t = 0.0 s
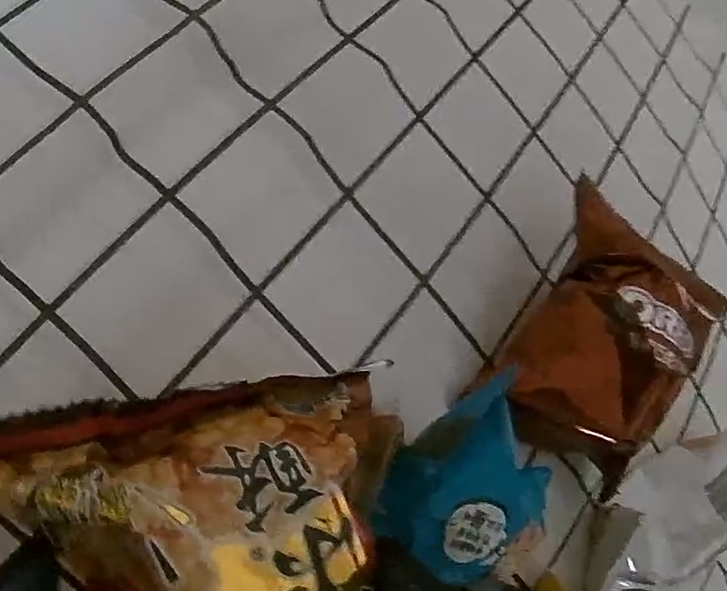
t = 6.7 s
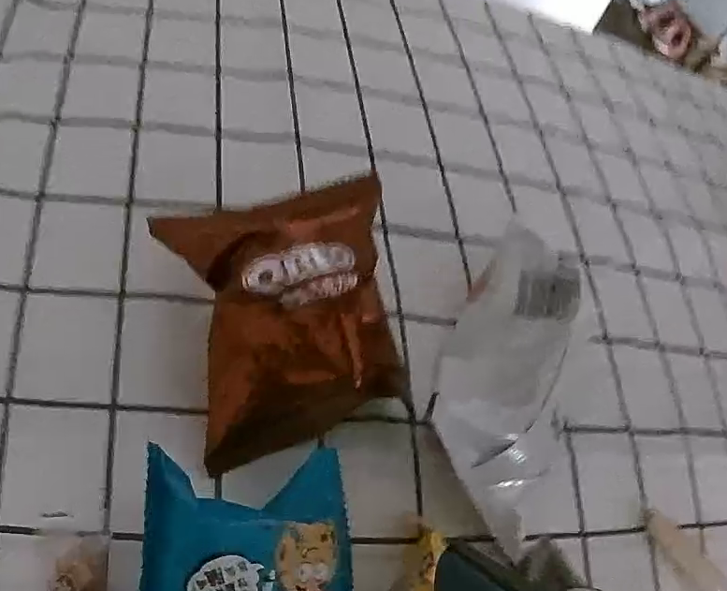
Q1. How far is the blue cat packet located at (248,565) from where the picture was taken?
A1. 7.3 inches

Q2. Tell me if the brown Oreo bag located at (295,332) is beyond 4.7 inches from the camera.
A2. Yes

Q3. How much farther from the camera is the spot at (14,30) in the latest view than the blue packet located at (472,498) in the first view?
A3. 5.9 inches

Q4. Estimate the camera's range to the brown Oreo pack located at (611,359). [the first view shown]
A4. 8.7 inches

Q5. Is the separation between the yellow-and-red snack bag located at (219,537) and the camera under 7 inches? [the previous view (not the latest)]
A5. Yes

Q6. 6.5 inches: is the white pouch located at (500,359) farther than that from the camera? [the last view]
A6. Yes

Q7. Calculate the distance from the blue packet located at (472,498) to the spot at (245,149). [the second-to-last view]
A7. 4.6 inches

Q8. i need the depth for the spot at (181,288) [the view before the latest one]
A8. 7.3 inches

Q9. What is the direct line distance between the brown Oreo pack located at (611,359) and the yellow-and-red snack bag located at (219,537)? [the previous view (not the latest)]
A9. 5.9 inches

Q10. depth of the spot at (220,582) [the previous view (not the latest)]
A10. 4.6 inches

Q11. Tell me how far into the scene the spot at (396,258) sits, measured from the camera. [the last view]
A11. 12.6 inches

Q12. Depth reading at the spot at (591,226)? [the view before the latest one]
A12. 9.0 inches

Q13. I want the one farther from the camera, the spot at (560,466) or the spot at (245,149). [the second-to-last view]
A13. The spot at (560,466)

